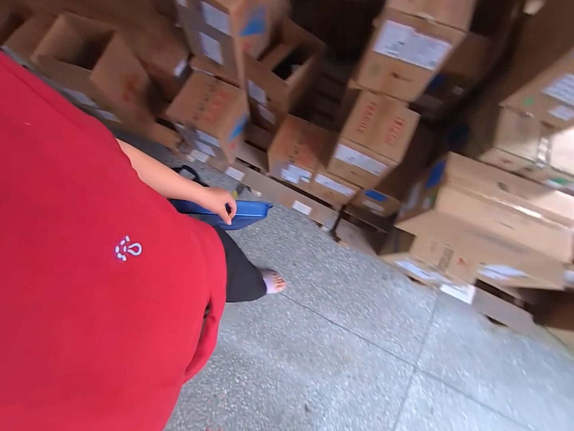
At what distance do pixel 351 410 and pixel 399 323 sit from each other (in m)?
0.441

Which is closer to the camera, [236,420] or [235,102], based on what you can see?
[235,102]

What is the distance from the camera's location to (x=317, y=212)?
117.7 centimetres

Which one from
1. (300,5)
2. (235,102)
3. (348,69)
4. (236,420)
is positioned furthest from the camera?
(300,5)

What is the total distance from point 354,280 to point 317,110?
91.1cm

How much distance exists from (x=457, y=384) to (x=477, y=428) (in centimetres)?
17.2

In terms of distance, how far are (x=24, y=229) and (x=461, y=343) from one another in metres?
1.557

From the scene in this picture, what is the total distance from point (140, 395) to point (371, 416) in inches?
48.60

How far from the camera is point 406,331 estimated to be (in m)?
1.182

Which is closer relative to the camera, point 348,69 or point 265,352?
point 265,352

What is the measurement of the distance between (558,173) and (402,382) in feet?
3.352

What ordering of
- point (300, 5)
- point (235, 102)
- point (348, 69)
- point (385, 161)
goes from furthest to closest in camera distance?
point (300, 5)
point (348, 69)
point (235, 102)
point (385, 161)

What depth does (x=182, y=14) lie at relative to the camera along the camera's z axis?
0.872 m

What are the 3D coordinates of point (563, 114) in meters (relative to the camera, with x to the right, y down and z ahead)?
(0.721, -0.263, 0.635)

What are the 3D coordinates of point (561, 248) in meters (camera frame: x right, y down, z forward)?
(0.707, 0.086, 0.627)

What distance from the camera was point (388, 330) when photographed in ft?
3.882

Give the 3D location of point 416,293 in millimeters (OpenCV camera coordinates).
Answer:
(646, 386, 1213)

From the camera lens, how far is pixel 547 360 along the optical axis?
1125mm

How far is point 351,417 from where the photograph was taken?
42.28 inches

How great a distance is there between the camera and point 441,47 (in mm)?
624

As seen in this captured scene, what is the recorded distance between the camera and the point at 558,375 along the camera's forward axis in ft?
3.638

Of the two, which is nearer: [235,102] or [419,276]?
[235,102]

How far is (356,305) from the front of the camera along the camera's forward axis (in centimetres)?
120.6
